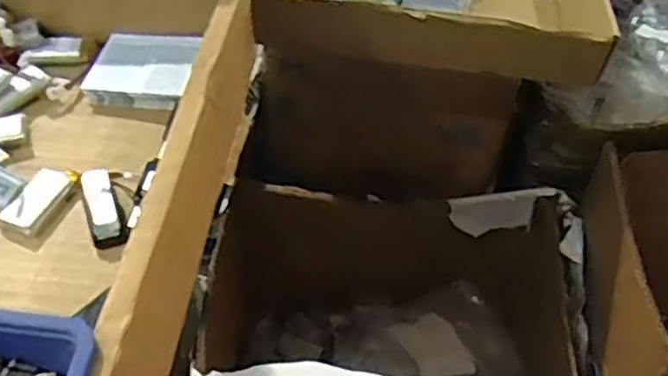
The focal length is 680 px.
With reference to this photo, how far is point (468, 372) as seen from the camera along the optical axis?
880 millimetres

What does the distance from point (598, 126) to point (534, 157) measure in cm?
12.1

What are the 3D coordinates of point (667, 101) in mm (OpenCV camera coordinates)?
(377, -97, 772)

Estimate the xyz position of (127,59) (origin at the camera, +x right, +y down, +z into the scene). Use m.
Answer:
(-0.121, -0.075, 0.404)

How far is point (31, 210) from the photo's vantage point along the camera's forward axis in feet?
1.082

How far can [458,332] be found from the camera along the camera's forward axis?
852 mm

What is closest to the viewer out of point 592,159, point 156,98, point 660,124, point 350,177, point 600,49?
point 156,98

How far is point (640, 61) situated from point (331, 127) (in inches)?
14.71

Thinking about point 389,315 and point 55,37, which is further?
point 389,315

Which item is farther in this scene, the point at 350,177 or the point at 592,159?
the point at 350,177

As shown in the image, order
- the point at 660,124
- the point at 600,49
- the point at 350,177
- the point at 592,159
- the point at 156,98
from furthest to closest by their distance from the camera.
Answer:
the point at 350,177 > the point at 592,159 > the point at 660,124 > the point at 600,49 > the point at 156,98

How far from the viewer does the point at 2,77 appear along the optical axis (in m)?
0.379

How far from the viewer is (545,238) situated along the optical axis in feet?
2.890

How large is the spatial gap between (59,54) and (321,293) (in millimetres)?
686

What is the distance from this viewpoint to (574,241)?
80.7cm

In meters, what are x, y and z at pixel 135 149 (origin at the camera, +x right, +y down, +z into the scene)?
(-0.110, -0.021, 0.379)

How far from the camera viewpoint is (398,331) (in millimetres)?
914

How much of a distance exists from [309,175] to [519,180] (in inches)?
11.14

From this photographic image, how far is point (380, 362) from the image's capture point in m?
0.956

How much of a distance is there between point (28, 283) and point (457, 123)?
610mm

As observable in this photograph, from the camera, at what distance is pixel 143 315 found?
259mm

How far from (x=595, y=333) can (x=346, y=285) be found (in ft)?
1.201
